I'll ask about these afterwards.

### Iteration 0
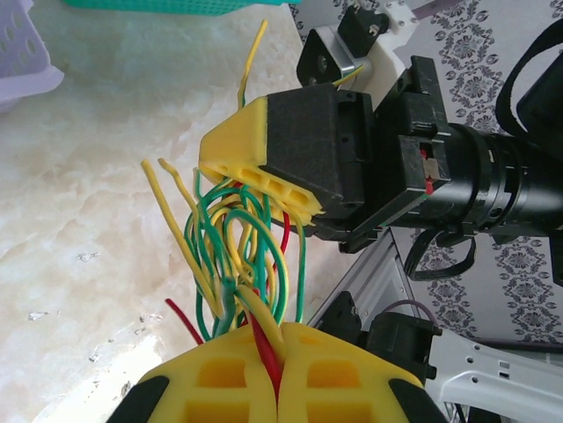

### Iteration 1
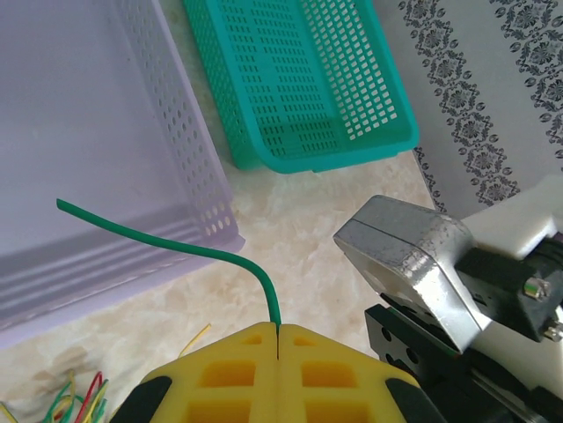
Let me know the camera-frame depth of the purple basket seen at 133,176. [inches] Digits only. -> 13.9
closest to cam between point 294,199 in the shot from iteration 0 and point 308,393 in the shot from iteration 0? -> point 308,393 in the shot from iteration 0
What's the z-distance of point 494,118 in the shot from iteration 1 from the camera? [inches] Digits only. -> 22.7
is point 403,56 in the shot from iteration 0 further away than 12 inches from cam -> yes
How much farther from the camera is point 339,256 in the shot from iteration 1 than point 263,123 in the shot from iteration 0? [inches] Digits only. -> 12.8
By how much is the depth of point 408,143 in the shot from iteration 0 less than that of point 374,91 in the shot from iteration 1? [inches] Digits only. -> 13.8
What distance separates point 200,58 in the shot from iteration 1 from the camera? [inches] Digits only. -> 17.0
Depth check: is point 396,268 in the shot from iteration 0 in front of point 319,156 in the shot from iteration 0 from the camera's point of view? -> no
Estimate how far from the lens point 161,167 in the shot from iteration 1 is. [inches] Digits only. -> 14.6
